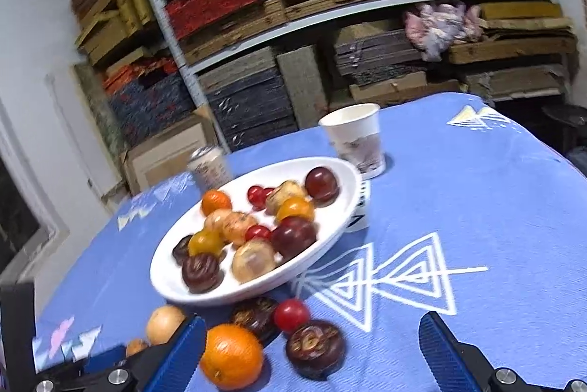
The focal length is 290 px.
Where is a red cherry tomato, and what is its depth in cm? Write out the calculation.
Location: (292, 311)
Edge pixels: (275, 324), (305, 305)
Apparent size = √((305 - 275)² + (324 - 305)²) = 36 px
Real size ≈ 2.7 cm
Depth = focal length × real size / apparent size = 290 × 2.7 / 36 = 21.8 cm
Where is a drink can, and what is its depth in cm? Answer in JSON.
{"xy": [210, 169], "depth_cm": 42.8}
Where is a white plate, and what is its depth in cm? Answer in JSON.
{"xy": [231, 292], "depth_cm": 21.2}
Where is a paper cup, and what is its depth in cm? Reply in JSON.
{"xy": [353, 130], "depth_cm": 32.3}
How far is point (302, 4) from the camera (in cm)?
97.3
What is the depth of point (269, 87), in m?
1.256
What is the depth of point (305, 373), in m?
0.180
